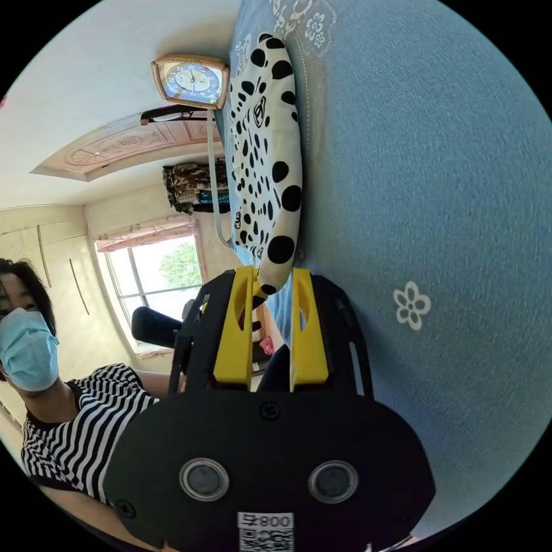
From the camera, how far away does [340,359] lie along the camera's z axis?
6.7 cm

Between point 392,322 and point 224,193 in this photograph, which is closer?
point 392,322

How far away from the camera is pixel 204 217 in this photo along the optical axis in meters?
2.87

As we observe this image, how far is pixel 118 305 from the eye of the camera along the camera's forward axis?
3.02m

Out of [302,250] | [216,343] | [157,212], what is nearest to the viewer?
[216,343]

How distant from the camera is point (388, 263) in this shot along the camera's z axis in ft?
0.28

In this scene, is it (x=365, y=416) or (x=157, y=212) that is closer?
(x=365, y=416)

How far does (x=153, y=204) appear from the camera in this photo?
2.51 m

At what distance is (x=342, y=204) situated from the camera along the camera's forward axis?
0.372 ft

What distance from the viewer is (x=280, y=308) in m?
0.28

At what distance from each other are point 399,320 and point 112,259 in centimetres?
433.9

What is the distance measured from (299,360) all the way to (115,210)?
3.85 meters

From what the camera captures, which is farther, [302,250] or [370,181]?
[302,250]

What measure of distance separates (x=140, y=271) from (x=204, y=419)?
13.222 ft

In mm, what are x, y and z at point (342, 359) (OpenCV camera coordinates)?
(28, 35, 67)

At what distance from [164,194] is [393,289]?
3406 millimetres

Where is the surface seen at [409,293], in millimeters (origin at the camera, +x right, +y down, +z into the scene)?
(65, 8, 73)

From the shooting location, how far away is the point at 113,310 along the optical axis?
9.413 feet

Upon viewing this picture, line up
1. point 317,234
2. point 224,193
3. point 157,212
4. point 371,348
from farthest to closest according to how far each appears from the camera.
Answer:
point 157,212 > point 224,193 > point 317,234 > point 371,348

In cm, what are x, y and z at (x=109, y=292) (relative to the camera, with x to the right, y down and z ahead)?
(-354.5, 37.3, 280.5)

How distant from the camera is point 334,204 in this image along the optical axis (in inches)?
4.78

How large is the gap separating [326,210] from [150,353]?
4752mm

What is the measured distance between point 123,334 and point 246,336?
4819 mm
